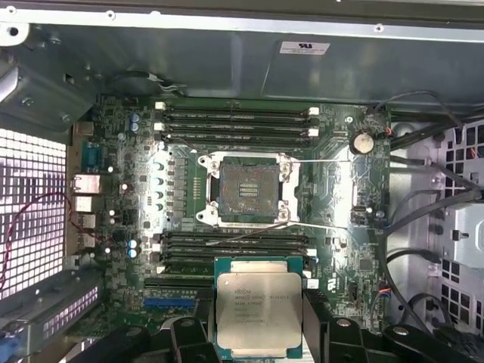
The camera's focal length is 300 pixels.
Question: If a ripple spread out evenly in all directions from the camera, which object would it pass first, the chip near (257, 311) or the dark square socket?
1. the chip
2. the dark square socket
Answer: 1. the chip

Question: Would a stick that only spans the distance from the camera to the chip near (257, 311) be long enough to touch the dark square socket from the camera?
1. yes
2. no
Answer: 2. no

